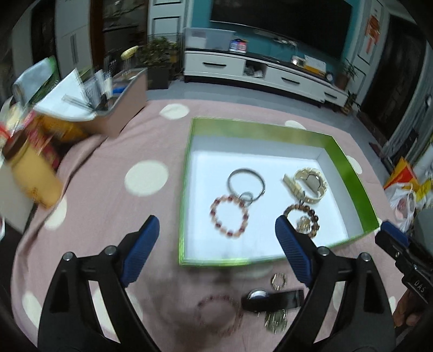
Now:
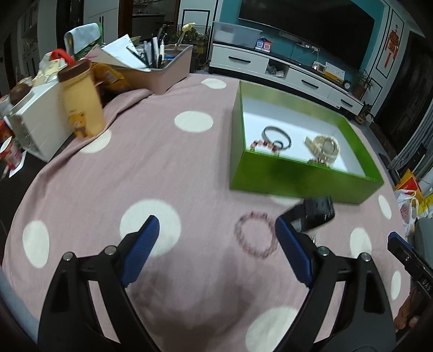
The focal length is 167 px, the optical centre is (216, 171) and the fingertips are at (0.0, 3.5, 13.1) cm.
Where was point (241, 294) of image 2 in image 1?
out of view
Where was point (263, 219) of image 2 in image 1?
[226, 300]
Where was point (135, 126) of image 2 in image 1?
[87, 192]
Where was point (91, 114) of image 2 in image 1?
[43, 186]
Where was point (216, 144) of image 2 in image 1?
[171, 208]
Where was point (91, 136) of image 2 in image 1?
[50, 205]
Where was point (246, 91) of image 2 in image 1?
[203, 128]
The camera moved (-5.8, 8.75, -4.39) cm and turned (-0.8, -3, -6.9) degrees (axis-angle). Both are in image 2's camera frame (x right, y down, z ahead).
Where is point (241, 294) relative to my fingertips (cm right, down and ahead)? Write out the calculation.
Match in image 1: out of view, so can't triangulate
Depth: about 13.7 cm
Right of the camera: about 2.6 cm
Down from the camera: about 12.8 cm
Offset = (right, down, depth) - fingertips = (2.6, 12.8, 13.7) - (0.0, 3.5, 13.1) = (2.6, 9.3, 0.6) cm
Between the fingers? no
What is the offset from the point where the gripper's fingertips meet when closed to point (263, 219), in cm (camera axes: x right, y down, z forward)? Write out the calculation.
Match in image 1: (226, 300)
Lens distortion: too large to triangulate
Depth: about 19.7 cm
Right of the camera: about 6.0 cm
Down from the camera: about 6.0 cm
Offset = (right, down, depth) - fingertips = (6.0, 6.0, 19.7) - (0.0, 3.5, 13.1) = (6.0, 2.5, 6.6) cm
Between the fingers? no
